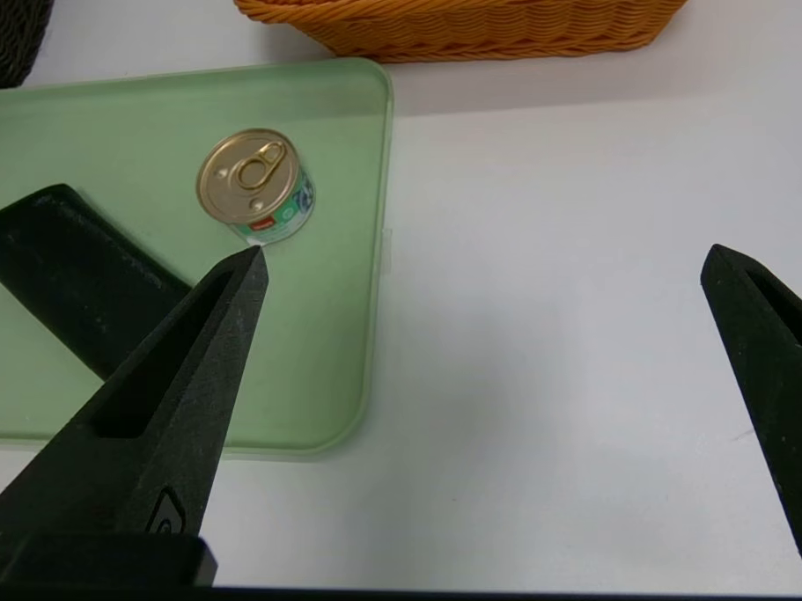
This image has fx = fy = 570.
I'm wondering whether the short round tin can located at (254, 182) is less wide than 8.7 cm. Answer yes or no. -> Yes
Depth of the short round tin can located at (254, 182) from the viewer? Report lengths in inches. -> 13.6 in
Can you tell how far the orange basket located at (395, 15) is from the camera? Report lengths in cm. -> 31.7 cm
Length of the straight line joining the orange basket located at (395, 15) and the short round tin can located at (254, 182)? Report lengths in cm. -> 12.7 cm
